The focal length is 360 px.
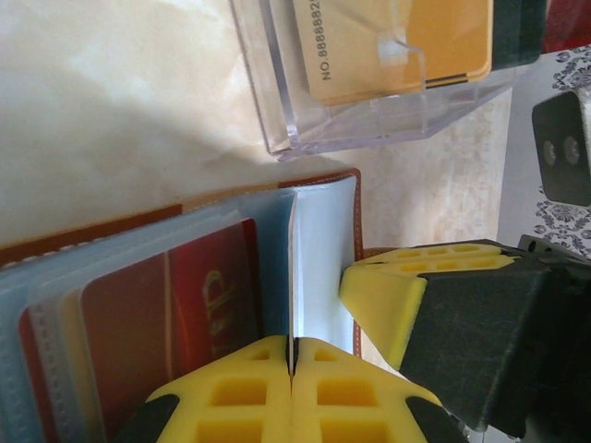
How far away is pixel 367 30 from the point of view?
10.9 centimetres

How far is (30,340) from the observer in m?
0.07

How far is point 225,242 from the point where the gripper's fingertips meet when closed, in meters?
0.04

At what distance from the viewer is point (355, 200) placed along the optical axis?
16.7cm

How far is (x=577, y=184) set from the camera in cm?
13.6

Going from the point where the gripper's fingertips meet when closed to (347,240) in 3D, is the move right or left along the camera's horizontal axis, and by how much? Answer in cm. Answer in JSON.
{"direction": "right", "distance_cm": 2.4}

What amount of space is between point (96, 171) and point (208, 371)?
4.9 cm

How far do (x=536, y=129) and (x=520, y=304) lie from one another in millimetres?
87

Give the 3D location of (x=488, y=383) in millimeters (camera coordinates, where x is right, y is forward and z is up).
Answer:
(66, 120, -53)

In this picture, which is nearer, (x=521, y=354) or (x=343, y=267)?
(x=521, y=354)

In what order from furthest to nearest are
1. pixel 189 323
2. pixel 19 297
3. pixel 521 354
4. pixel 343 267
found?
1. pixel 343 267
2. pixel 521 354
3. pixel 189 323
4. pixel 19 297

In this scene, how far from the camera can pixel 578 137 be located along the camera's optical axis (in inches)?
5.13

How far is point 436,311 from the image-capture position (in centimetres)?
12.2

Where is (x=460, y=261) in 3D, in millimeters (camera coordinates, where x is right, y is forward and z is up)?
(65, 137, -14)

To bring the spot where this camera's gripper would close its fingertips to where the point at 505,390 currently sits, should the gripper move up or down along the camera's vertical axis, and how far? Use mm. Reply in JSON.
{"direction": "down", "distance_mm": 22}

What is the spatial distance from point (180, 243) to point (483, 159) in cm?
36.9

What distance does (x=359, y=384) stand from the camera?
70 mm

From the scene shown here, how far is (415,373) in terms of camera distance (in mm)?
127

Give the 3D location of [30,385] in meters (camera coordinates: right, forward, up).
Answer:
(-0.047, 0.065, -0.029)

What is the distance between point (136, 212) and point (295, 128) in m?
0.07

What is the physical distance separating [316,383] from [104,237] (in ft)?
0.18

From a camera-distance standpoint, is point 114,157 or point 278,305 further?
point 278,305

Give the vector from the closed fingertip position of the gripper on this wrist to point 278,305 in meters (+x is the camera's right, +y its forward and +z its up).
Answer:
(-0.004, 0.028, 0.007)

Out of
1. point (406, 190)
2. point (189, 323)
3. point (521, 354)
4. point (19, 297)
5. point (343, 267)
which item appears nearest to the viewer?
point (19, 297)

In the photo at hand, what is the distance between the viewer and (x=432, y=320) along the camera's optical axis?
12.3 cm

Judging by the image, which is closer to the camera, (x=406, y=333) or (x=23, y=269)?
(x=23, y=269)
